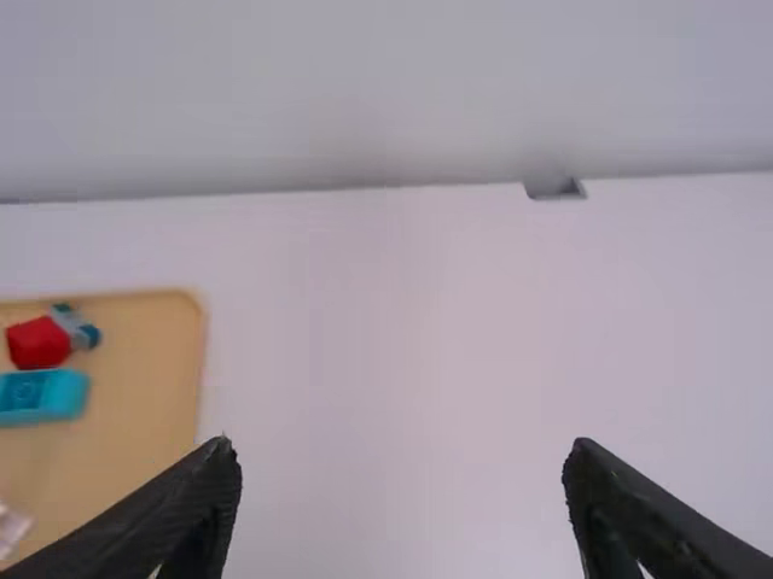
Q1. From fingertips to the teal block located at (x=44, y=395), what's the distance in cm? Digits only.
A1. 34.1

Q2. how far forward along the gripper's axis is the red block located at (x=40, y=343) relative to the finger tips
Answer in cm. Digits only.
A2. 22.4

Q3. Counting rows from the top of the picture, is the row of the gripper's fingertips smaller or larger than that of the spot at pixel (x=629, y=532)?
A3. smaller

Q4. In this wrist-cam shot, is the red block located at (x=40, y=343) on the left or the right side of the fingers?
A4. left

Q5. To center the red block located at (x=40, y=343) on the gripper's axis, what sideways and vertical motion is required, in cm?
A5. left 26.4, then down 11.2

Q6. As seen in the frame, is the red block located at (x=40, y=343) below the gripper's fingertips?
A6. no

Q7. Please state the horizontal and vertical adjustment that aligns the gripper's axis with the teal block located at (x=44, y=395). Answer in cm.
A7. left 24.7, then down 13.5

